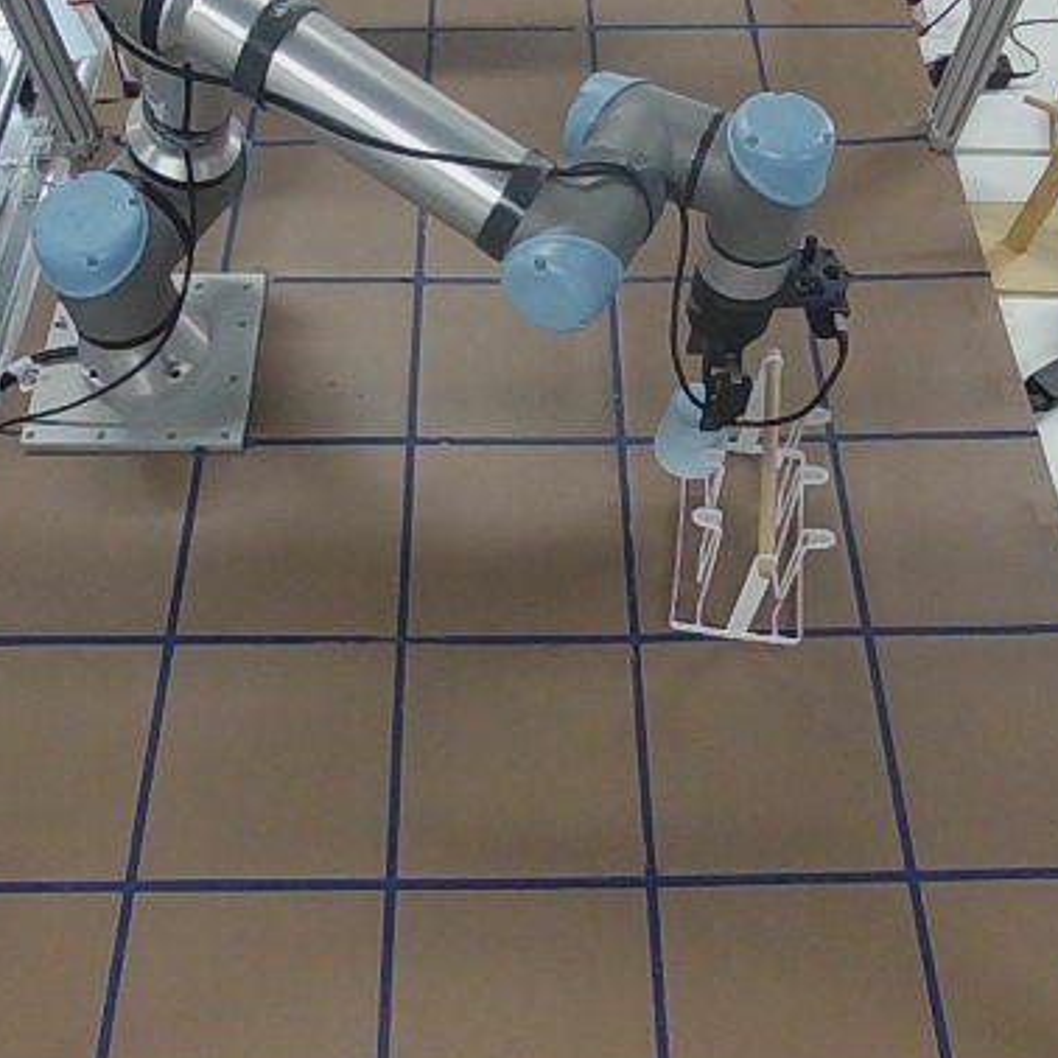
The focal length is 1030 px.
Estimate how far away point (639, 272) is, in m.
1.302
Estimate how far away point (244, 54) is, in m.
0.694
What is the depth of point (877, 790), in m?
0.979
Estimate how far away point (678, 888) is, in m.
0.940
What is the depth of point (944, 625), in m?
1.059
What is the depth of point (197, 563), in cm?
110.4
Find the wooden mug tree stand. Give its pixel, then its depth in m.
(1039, 242), 1.398 m
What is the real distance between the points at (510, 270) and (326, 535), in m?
0.495
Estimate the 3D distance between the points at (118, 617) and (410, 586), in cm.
30.3
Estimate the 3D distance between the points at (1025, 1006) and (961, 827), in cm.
15.1
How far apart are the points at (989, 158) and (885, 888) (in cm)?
107.8
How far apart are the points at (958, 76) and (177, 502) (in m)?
1.099
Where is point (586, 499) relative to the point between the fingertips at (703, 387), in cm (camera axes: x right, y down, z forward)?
-10.5, 11.0, 13.6
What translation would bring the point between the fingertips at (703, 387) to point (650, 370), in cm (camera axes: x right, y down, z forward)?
-2.2, -4.2, 21.9
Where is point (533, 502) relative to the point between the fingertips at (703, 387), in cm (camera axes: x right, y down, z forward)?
-16.4, 11.3, 13.4
